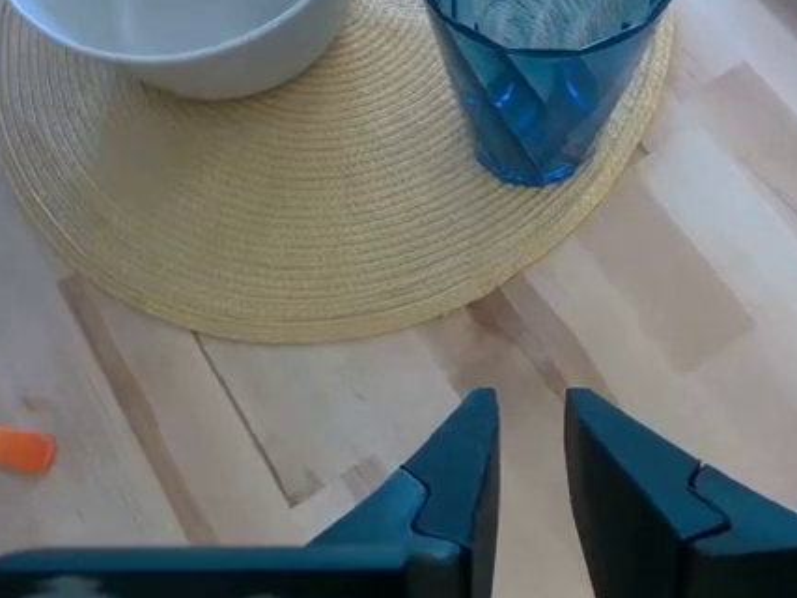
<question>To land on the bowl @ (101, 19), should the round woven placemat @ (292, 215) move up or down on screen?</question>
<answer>Up</answer>
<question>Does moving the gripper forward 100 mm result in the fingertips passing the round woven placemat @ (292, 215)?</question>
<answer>No</answer>
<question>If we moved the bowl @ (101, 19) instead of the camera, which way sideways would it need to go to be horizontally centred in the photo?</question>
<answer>Right</answer>
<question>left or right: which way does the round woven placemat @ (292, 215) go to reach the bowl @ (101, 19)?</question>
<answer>Left</answer>
